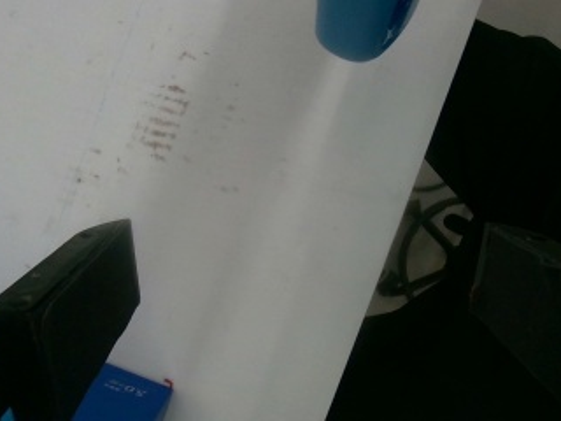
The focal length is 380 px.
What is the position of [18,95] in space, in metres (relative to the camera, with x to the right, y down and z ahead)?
(-0.250, -0.110, 0.351)

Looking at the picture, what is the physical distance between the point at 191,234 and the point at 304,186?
113 millimetres

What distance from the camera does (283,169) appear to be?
35.7 centimetres

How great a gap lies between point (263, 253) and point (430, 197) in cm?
75.0

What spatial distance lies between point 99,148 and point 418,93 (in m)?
0.305

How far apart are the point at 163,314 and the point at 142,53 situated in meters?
0.247

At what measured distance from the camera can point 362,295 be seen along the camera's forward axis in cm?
35.6

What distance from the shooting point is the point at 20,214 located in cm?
34.8

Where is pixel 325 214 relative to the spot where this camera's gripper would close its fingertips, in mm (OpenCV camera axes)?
(36, -4, 243)

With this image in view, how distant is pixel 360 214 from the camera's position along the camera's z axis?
358 mm

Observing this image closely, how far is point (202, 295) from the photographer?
1.152ft

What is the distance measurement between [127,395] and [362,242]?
24.2cm

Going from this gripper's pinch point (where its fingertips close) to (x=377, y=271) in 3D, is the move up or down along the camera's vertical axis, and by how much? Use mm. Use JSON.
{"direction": "down", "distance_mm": 49}

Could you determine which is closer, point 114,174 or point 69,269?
point 69,269

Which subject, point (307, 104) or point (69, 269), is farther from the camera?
point (307, 104)

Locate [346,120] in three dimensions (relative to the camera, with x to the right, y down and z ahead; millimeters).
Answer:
(61, -85, 360)

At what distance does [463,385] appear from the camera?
41.5 cm

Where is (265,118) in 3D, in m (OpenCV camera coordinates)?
(-0.014, -0.086, 0.357)

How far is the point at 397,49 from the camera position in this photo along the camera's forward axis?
0.363 metres

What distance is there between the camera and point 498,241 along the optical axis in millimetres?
85

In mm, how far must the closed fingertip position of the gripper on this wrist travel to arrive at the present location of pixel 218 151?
257

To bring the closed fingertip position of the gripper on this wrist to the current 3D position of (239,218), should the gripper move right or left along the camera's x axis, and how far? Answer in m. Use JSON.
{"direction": "left", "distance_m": 0.044}

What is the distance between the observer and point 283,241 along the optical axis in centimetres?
35.5

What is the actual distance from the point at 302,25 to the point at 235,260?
231 millimetres

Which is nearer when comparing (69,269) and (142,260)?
(69,269)
